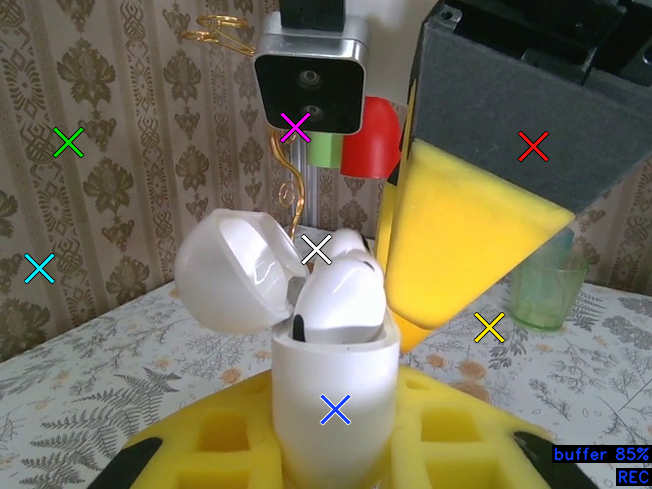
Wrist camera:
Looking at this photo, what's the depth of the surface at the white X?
~74.1 cm
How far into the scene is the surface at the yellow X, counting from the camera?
~50.3 cm
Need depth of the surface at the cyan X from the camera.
~45.8 cm
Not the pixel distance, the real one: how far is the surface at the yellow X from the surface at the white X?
~34.4 cm
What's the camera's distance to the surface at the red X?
~8.1 cm
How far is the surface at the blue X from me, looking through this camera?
~5.7 cm
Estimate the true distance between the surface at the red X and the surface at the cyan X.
~53.8 cm
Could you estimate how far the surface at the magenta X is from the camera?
~17.1 cm
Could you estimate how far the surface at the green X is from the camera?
~46.2 cm
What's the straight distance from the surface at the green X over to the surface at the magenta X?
~41.8 cm
